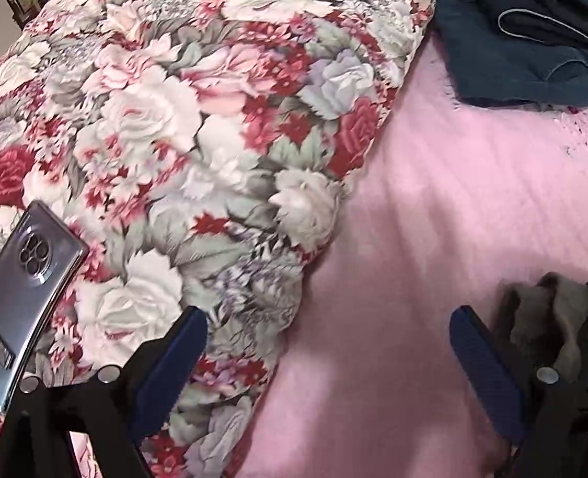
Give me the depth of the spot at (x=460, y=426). 18.6 centimeters
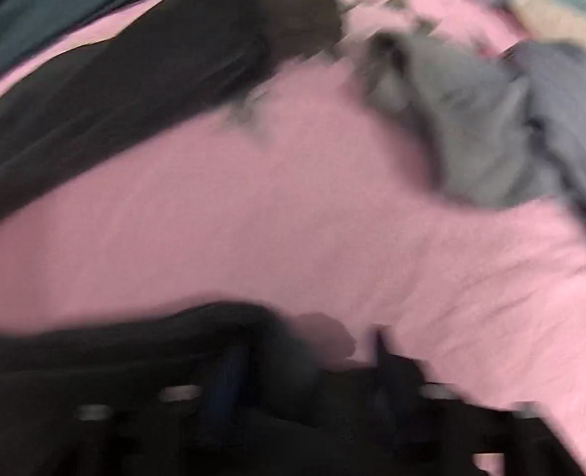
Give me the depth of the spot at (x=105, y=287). 11.5 centimeters
